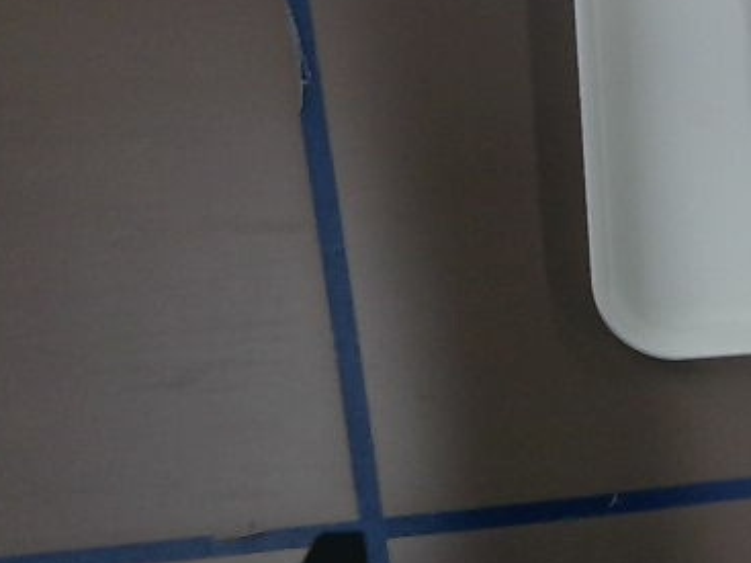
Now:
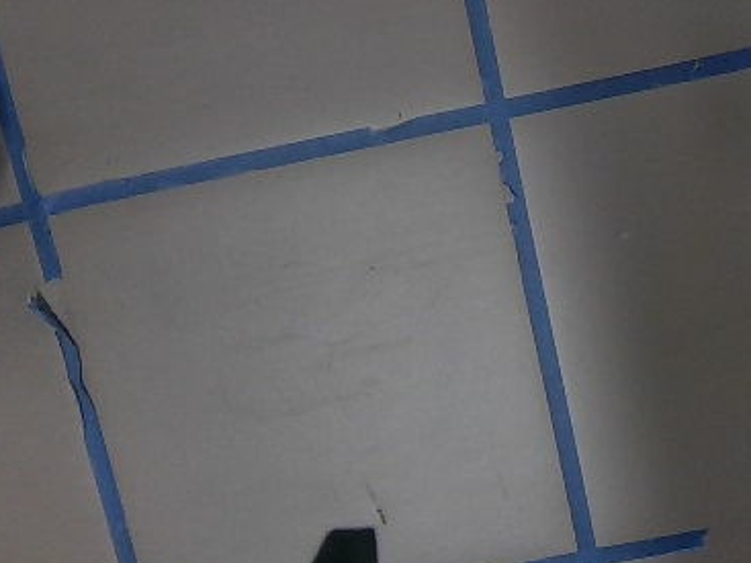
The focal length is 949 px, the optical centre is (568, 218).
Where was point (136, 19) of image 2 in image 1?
out of view
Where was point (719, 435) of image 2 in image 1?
out of view
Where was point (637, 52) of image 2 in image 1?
[547, 480]
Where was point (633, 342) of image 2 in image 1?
out of view
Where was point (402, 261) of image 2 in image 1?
out of view
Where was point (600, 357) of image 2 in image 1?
out of view
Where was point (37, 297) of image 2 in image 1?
out of view
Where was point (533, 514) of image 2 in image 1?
out of view
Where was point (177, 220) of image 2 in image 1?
out of view
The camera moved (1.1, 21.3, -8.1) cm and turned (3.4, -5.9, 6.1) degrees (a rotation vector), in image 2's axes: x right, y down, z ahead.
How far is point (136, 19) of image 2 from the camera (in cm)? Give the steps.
In image 1: out of view, so can't triangulate
Depth ~ 47.0 cm
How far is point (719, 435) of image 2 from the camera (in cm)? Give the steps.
In image 1: out of view, so can't triangulate
Depth ~ 49.0 cm
